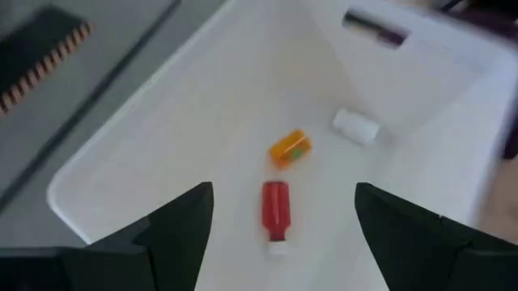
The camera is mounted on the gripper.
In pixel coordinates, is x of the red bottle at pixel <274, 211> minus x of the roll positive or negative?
negative

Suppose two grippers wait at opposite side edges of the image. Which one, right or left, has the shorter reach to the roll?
right

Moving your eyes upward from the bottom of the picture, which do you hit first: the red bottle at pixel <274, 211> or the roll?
the red bottle

